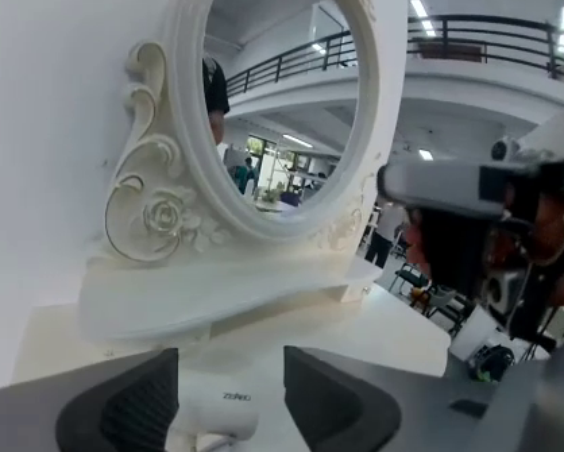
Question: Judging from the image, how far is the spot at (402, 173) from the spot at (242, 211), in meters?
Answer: about 0.266 meters

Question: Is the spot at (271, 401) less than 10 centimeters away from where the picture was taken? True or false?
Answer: false

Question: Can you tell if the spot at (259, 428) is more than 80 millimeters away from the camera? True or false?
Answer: true

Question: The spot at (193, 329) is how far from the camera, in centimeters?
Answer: about 23.7 centimeters

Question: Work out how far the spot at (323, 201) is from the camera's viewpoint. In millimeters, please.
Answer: about 509 millimeters

